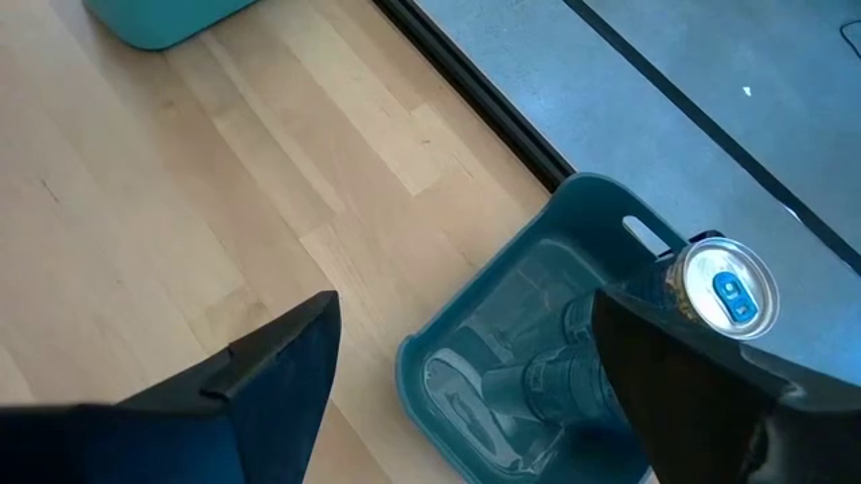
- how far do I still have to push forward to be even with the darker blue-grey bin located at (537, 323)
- 19.6cm.
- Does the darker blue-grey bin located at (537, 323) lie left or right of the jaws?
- Right.
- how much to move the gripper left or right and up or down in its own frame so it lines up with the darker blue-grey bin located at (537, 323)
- 7.0cm right; 12.0cm down.
